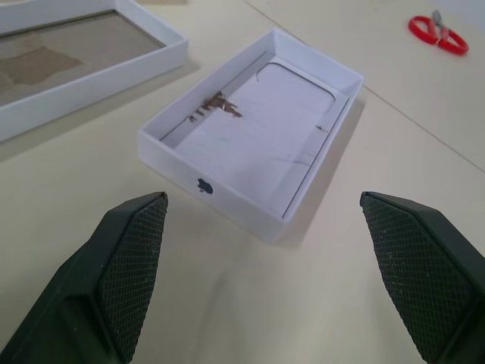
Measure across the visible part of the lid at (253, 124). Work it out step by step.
True span ≈ 12.5 cm
Opposite edges: (190, 89), (335, 170)
Span in pixels = √((335 − 190)² + (170 − 89)²) = 166 px
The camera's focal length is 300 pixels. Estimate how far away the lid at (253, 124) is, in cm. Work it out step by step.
Distance from the camera = focal length × true span / span in pixels = 300 × 12.5 / 166 = 22.6 cm
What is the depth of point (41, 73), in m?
0.22
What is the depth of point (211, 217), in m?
0.18
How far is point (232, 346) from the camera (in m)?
0.14
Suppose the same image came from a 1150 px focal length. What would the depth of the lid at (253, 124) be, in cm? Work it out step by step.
Distance from the camera = focal length × true span / span in pixels = 1150 × 12.5 / 166 = 86.6 cm
